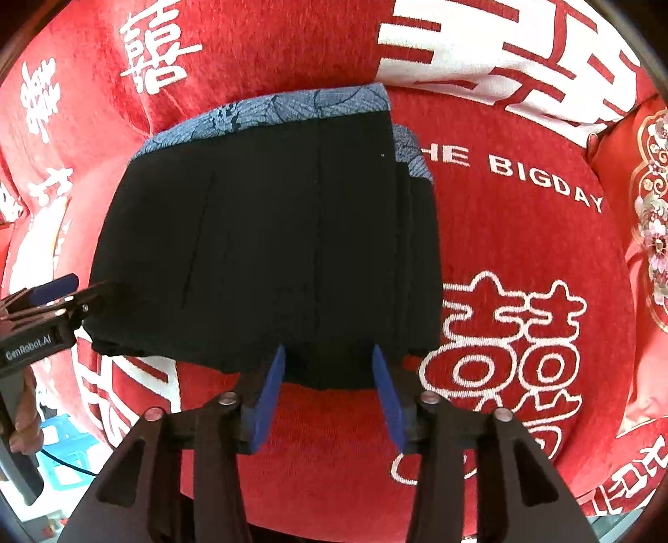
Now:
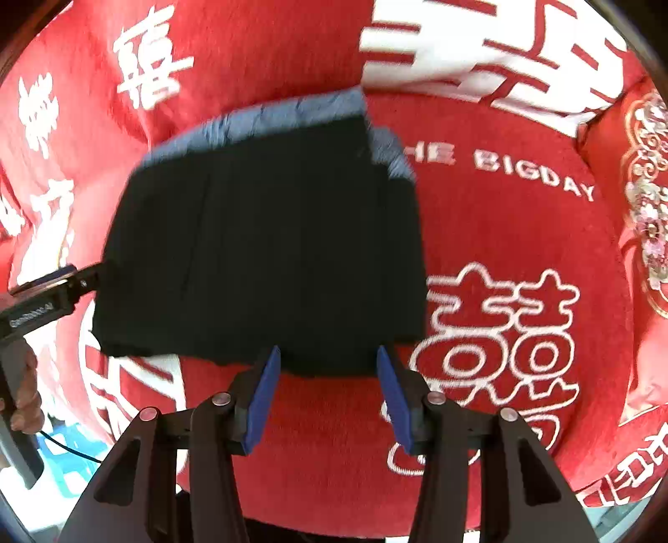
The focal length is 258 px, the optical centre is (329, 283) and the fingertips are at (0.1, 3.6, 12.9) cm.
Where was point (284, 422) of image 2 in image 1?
[284, 432]
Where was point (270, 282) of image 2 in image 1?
[279, 286]
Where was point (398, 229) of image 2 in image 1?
[417, 233]
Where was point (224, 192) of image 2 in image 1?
[231, 184]
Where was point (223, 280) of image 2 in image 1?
[227, 280]
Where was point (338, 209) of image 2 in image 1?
[355, 208]
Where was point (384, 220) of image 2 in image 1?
[402, 223]
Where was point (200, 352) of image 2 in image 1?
[200, 357]
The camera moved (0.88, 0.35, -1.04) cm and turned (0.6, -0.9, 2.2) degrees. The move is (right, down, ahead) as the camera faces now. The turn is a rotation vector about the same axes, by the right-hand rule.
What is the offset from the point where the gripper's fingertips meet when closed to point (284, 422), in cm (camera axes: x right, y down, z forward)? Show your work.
In image 1: (284, 432)
Lens distortion: too large to triangulate
Depth ≈ 17.3 cm
Right of the camera ≈ -3.4 cm
Down from the camera ≈ 10.5 cm
Offset = (right, down, depth) − fingertips = (-3.4, 10.5, 17.3) − (0.1, 3.6, 12.9) = (-3.5, 6.9, 4.4) cm
Between the fingers? no
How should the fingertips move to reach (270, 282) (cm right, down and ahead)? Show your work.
In image 1: (279, 286)
Lens distortion: small
Without the rotation = (279, 286) rotated by (-0.6, 0.9, -2.2) degrees = (283, 291)
Parallax in x = 283 − 270 = 13 px
Pixels from centre = 283 − 329 = -46 px
Depth = (focal length × move right − pixels from centre × move ahead) ÷ parallax = (258 × 0.88 − (-46) × (-1.04)) ÷ 13 = (227.04 − 47.84) ÷ 13 = 179.2 ÷ 13 = 13.8 cm
Right of the camera = (x − centre x) × depth ÷ focal length = (270 − 329) × 13.8 ÷ 258 = -3.2 cm
Down from the camera = (y − centre y) × depth ÷ focal length = (282 − 283) × 13.8 ÷ 258 = -0.1 cm
Offset = (right, down, depth) − fingertips = (-3.2, -0.1, 13.8) − (0.1, 3.6, 12.9) = (-3.3, -3.7, 0.9) cm
Between the fingers? no
